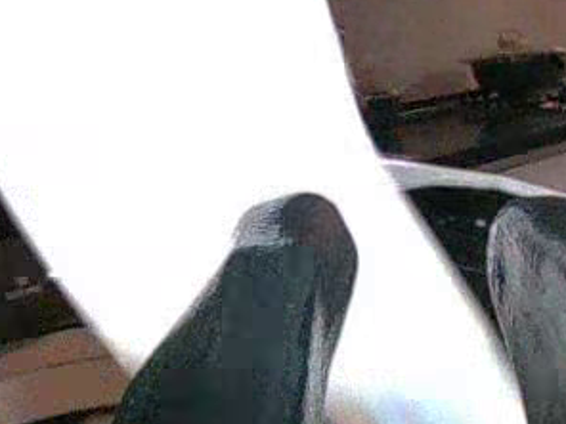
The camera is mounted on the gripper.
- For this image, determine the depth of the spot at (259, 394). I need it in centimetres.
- About 6.4 centimetres from the camera.
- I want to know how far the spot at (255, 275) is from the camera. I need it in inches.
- I'd say 3.0 inches.
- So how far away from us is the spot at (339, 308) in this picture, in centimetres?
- Roughly 9.3 centimetres.
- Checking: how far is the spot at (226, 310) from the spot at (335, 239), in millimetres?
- Close to 25 millimetres.
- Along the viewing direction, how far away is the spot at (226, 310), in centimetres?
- Close to 7.3 centimetres.
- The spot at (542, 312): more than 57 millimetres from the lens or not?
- Yes
